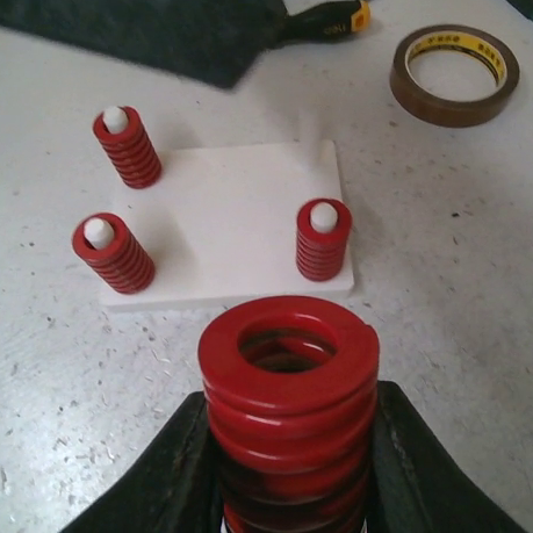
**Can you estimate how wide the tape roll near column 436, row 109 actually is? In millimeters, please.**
93 millimeters

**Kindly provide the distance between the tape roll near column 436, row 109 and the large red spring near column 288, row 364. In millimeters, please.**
302 millimeters

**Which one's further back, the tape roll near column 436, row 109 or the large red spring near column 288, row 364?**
The tape roll

